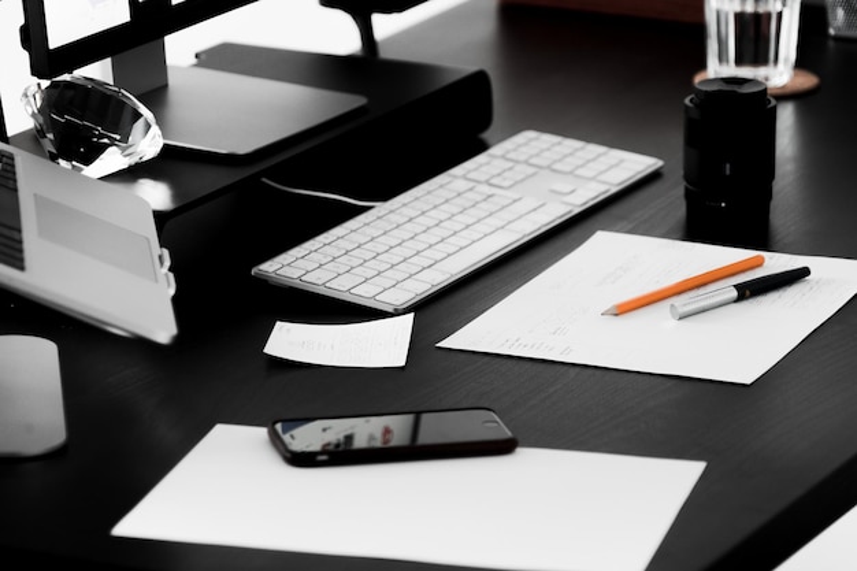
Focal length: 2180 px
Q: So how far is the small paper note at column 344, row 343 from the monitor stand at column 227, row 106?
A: 0.33m or so.
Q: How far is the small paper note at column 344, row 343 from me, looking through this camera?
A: Somewhere near 1.48m.
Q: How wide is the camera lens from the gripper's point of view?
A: 0.07m wide.
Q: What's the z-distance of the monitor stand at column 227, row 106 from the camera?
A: Estimated at 1.73m.
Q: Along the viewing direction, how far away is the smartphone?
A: Roughly 1.34m.
